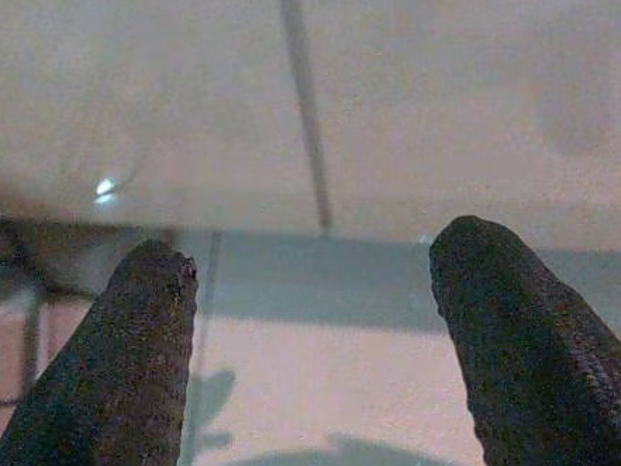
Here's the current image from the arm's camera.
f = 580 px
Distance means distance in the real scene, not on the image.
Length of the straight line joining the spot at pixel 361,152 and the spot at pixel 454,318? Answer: Just about 28.0 cm.
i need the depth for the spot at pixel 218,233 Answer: 71.2 cm or so.
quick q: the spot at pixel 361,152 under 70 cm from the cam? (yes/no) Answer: Yes.
